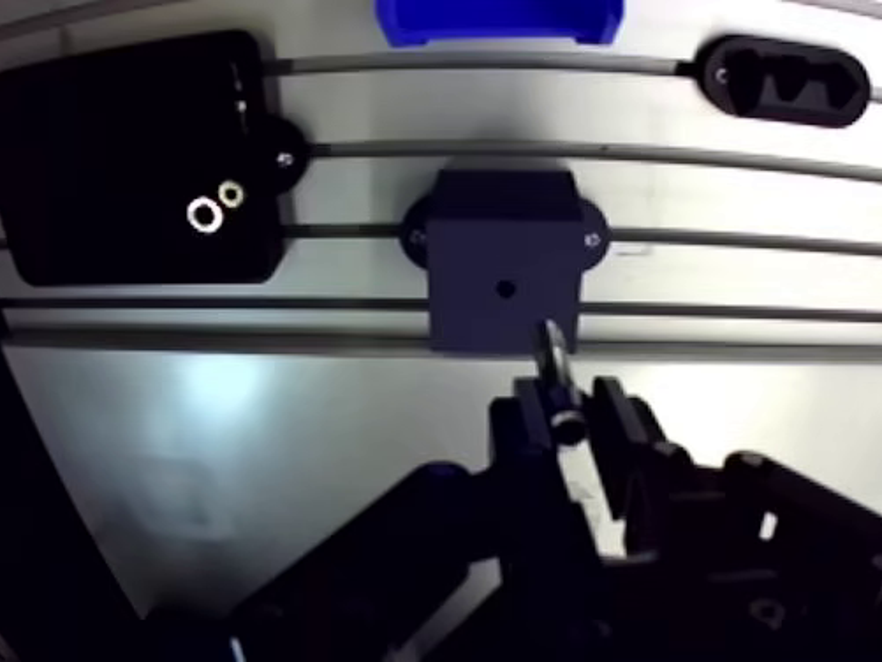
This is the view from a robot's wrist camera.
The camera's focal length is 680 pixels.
object width the black holder at [502, 235]	0.106m
measured depth of the black holder at [502, 235]	0.311m
